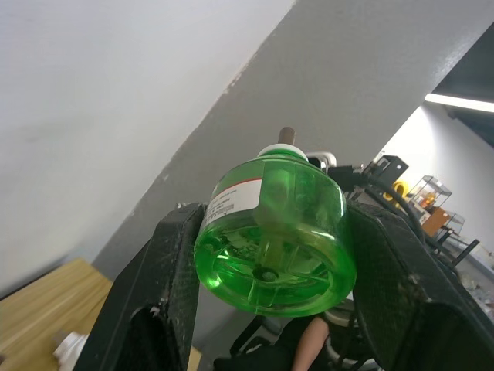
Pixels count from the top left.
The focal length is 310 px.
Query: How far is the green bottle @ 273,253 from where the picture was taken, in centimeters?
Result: The camera is 7.8 centimeters from the green bottle @ 273,253.
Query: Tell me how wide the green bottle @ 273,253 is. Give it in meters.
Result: 0.041 meters, roughly.
